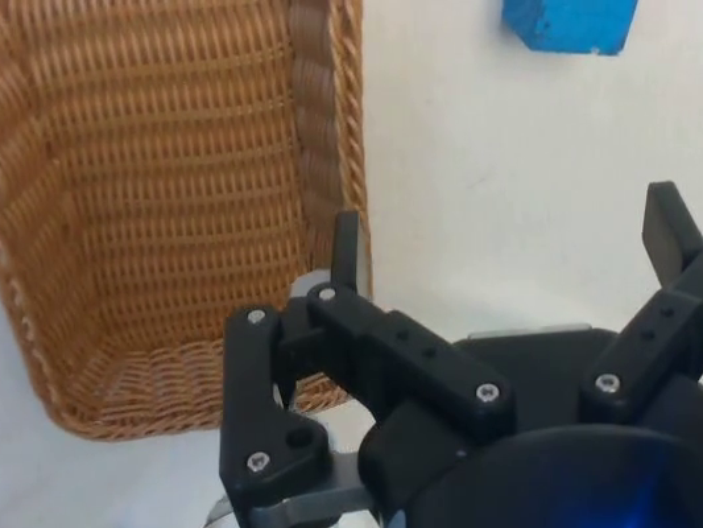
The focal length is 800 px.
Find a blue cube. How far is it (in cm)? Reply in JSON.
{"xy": [550, 25], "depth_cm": 38.7}
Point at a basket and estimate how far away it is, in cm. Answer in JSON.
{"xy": [172, 155], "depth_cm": 42.6}
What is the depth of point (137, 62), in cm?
39.3
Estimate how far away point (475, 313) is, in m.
0.563
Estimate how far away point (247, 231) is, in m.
0.466
